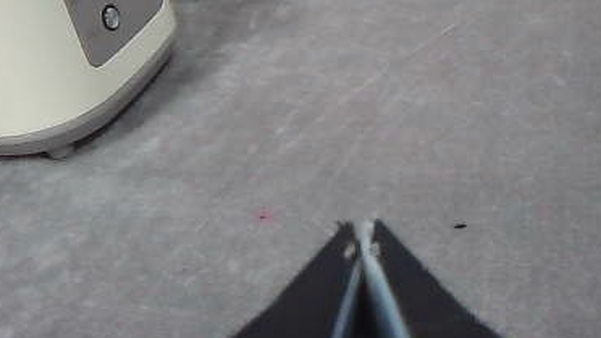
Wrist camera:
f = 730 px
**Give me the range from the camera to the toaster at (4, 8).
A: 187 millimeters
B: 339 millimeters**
B

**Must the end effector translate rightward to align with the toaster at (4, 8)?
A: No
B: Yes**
A

